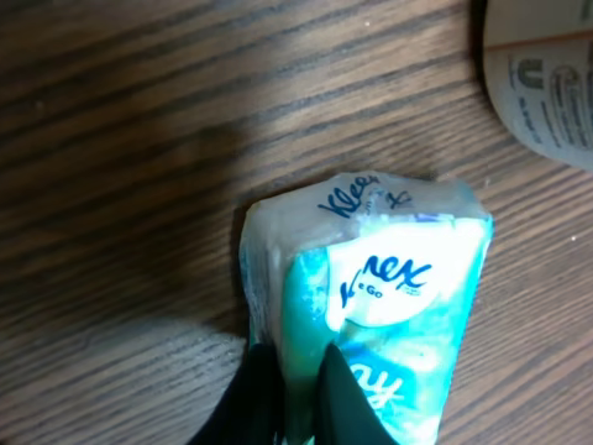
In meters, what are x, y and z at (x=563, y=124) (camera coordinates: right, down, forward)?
(0.049, -0.018, 0.074)

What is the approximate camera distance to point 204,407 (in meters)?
0.108

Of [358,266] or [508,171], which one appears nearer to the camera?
[358,266]

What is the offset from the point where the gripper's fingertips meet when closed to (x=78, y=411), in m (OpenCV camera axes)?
(-0.051, 0.012, 0.001)

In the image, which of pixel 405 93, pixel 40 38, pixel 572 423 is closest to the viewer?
pixel 40 38

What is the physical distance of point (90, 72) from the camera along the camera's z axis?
0.224ft

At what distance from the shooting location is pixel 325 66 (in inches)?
3.15

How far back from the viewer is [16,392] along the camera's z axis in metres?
0.089

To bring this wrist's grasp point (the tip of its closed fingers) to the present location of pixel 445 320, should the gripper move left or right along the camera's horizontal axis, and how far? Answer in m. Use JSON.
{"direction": "right", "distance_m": 0.035}

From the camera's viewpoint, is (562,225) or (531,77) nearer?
(531,77)

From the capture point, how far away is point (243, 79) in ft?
0.251

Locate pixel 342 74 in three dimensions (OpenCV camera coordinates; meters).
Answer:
(0.009, -0.030, 0.082)

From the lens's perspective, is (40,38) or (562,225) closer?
(40,38)

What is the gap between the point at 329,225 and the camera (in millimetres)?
78

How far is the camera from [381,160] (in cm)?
9.3

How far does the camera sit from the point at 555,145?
0.081 metres

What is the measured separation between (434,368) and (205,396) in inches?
2.33

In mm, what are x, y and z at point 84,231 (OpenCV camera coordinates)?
(-42, 2, 79)

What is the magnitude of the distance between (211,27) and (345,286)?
0.054m

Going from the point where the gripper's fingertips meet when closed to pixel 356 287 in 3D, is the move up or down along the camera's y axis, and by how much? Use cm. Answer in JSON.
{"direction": "up", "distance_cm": 2.1}

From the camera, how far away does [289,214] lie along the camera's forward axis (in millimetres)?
82

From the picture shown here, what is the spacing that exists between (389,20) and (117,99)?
0.179 feet

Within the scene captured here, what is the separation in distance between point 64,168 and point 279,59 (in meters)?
0.045

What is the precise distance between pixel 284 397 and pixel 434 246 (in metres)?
0.043

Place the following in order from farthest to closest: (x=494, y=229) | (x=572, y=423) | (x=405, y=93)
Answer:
(x=572, y=423) → (x=494, y=229) → (x=405, y=93)

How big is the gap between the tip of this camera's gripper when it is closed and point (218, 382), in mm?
24
